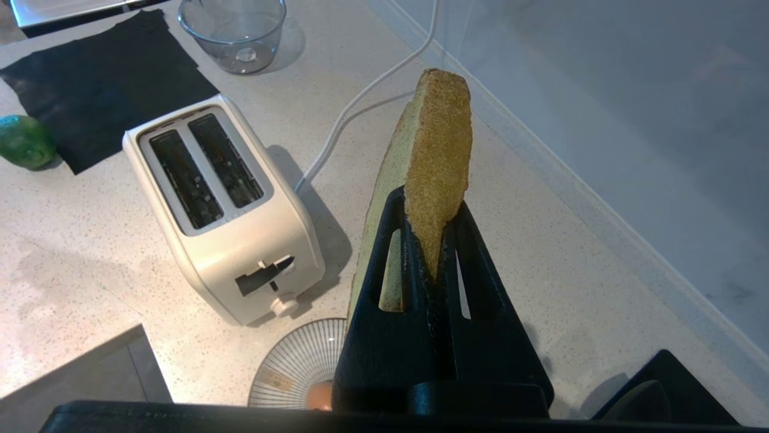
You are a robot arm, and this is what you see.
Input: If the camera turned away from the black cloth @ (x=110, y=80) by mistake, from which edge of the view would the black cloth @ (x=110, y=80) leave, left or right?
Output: Left
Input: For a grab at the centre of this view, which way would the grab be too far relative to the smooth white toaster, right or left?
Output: Right
